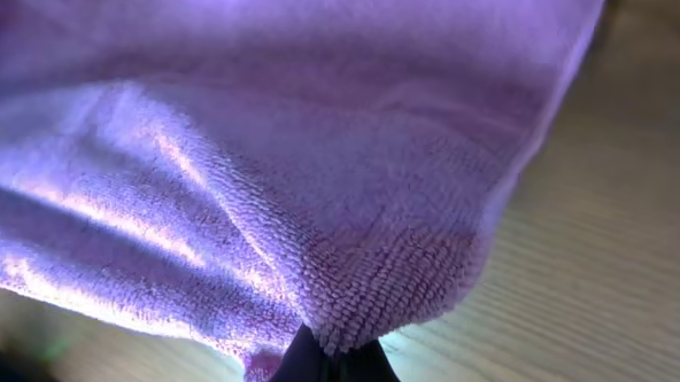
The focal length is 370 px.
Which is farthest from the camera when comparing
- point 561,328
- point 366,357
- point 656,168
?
point 561,328

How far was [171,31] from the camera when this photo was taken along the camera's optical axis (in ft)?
0.70

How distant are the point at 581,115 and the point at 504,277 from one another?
84 mm

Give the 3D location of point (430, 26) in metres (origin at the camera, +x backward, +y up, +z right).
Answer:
(-0.168, 0.074, 0.040)

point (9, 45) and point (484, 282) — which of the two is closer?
point (484, 282)

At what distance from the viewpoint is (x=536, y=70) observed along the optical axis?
15.9 cm

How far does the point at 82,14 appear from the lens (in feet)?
0.77

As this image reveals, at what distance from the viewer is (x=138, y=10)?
8.60 inches

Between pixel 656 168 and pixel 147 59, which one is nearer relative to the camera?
pixel 656 168

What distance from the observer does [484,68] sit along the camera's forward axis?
165 millimetres

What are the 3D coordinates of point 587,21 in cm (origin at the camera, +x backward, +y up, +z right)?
(-15.5, 7.0, 10.2)

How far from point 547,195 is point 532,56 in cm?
6.3

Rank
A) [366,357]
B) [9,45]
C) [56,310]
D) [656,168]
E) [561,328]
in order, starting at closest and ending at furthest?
1. [366,357]
2. [656,168]
3. [561,328]
4. [9,45]
5. [56,310]

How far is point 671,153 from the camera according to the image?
15.7cm

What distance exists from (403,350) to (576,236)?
0.11m

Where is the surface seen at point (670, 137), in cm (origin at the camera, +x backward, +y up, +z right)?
(-15.6, 2.2, 13.7)

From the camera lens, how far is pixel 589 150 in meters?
0.17

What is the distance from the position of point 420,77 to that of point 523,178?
6.8 centimetres

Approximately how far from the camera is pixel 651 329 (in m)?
0.17

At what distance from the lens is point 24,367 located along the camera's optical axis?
0.35m

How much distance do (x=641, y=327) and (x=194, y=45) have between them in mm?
269
